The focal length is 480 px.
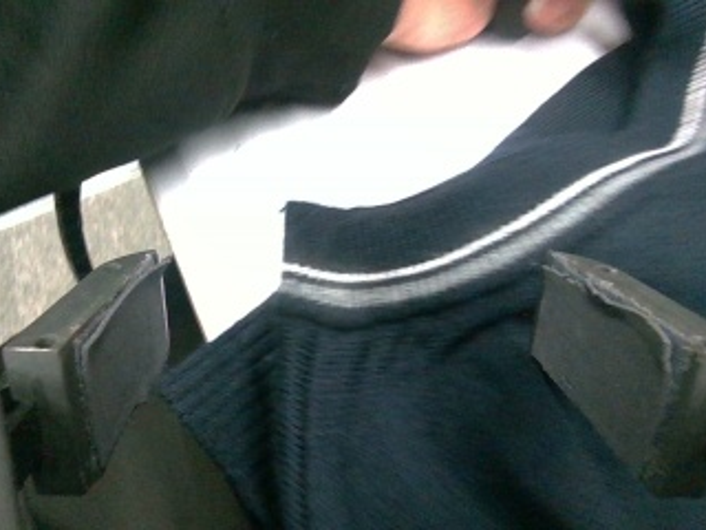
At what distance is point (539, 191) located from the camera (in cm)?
14.1

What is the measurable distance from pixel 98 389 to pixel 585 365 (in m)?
0.08

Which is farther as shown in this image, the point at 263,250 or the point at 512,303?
the point at 263,250

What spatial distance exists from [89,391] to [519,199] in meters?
0.12

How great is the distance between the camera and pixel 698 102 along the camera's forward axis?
0.16 metres

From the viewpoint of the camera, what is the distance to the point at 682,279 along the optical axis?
12.0 cm

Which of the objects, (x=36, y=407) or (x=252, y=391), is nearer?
(x=36, y=407)

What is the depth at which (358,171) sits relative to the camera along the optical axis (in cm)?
16.5

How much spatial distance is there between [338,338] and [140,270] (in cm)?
4.7

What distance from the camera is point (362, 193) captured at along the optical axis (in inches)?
6.34

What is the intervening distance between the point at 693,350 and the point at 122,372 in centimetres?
8.8

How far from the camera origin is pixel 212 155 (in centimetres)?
16.7

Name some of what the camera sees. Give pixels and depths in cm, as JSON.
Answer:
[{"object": "dark sleeve", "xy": [65, 100], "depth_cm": 11.1}, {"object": "ribbed hem", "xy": [411, 248], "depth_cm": 13.5}]

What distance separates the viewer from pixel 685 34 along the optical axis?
169 mm

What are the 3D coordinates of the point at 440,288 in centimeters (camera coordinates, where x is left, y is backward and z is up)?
(-2.0, -11.6, -0.6)

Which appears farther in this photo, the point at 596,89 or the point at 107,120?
the point at 596,89

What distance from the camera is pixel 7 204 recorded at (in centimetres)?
12.0

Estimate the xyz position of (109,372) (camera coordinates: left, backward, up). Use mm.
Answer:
(40, -75, -17)
